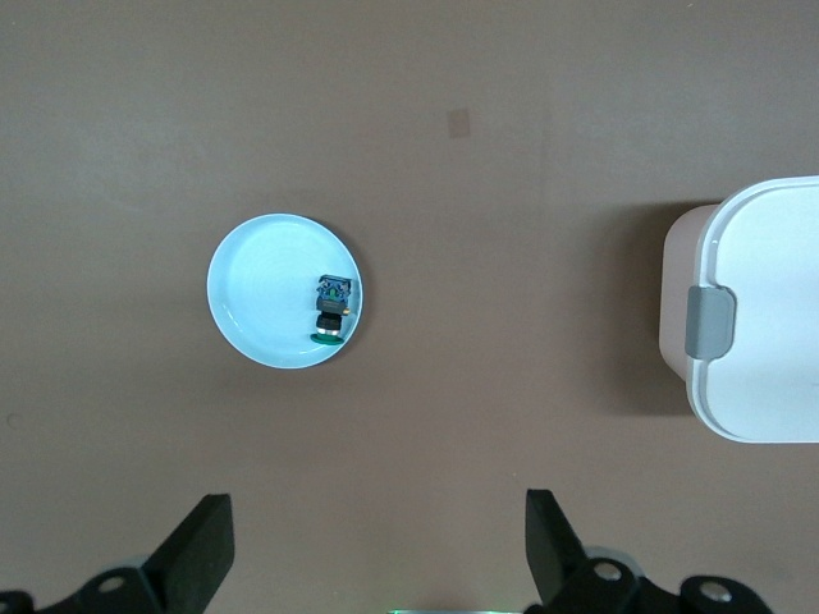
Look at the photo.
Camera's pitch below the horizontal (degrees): 78°
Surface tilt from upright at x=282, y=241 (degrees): 88°
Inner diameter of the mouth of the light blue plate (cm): 17.4 centimetres
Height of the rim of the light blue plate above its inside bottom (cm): 1.5 centimetres
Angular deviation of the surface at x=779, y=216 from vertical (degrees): 89°
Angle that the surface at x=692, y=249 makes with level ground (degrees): 79°
